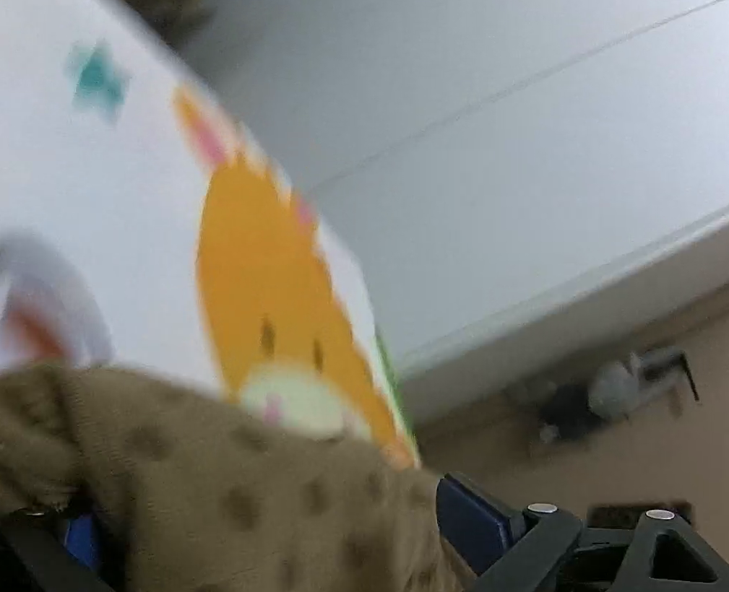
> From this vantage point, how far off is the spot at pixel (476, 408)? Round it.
That's 135 cm.
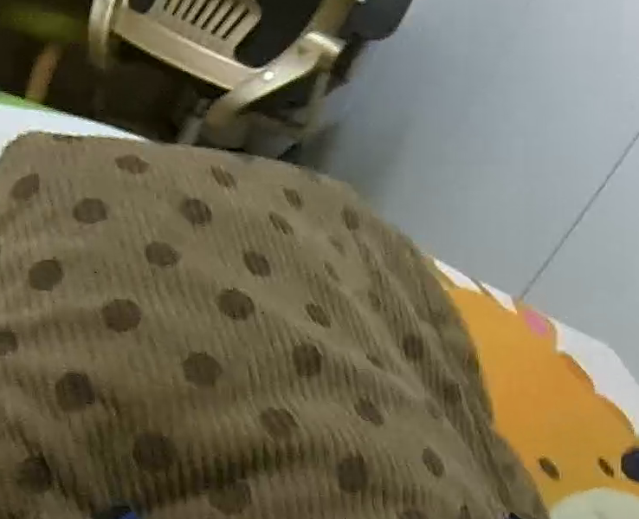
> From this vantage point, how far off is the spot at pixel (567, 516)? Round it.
That's 28 cm.
